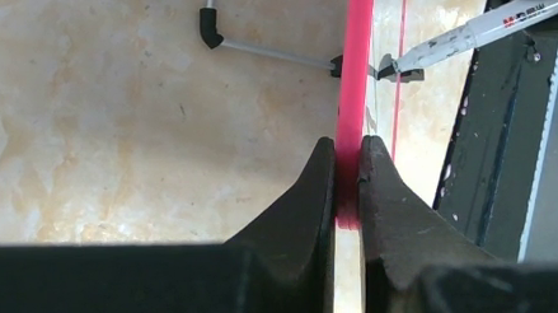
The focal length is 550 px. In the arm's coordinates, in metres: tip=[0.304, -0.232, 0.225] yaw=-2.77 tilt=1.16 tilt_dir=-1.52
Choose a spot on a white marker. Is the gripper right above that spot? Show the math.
White marker: pixel (523, 12)
Where the gripper would land: (138, 166)
Gap right in the picture ≈ 0.063 m
Gap up in the picture ≈ 0.048 m
Picture right, in the arm's axes = (cos(yaw), sin(yaw)) = (cos(-2.77), sin(-2.77)) = (-0.932, -0.363)
Picture up, in the arm's axes = (-sin(yaw), cos(yaw)) = (0.363, -0.932)
Move = gap right × picture right + gap up × picture up = 0.063 × (-0.932, -0.363) + 0.048 × (0.363, -0.932) = (-0.041, -0.068) m
Goal = tip + move = (0.304, -0.232) + (-0.041, -0.068) = (0.263, -0.300) m
Distance to move = √((-0.041)² + (-0.068)²) = 0.079 m
Lined up (within 0.02 m)? 0.079 ≥ 0.02, so no
